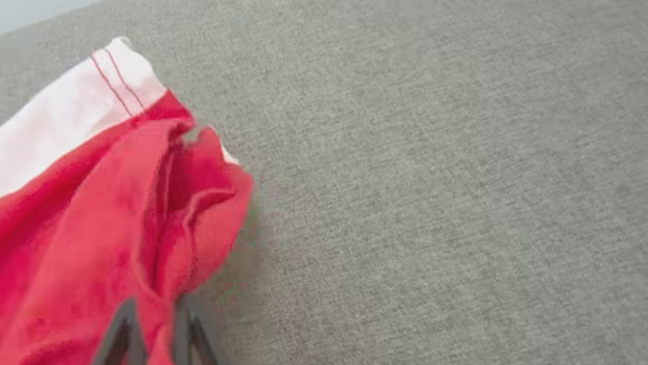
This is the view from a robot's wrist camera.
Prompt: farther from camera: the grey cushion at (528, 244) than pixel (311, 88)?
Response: no

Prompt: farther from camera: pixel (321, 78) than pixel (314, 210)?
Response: yes

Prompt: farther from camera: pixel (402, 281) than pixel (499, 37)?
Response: no

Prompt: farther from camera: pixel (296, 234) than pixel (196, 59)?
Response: no

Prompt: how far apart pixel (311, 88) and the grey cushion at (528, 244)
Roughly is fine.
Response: approximately 11 cm

